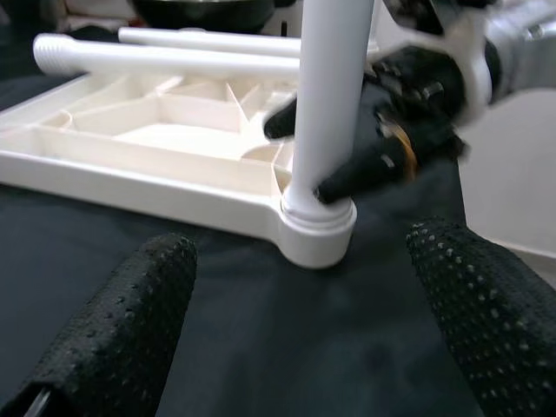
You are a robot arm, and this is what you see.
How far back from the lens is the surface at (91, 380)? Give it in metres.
The surface at (91, 380) sits about 0.054 m away.
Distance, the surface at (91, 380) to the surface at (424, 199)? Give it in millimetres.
Estimated: 356 mm.
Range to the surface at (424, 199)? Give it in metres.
That's 0.360 m.
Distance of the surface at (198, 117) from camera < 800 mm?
Yes
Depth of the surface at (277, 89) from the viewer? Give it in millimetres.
454 mm or so.
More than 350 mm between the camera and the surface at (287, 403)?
No
